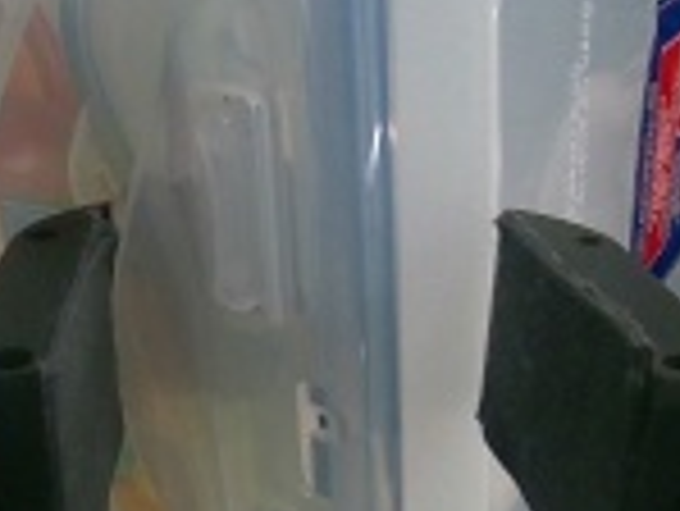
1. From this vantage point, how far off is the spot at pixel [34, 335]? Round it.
8cm
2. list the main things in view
two gripper fingers, translucent plastic item, white panel, red and blue packaging
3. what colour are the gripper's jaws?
black / dark grey
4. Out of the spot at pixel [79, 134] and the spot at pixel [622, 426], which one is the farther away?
the spot at pixel [79, 134]
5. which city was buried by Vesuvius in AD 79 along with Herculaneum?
Pompeii
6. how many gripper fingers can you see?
two
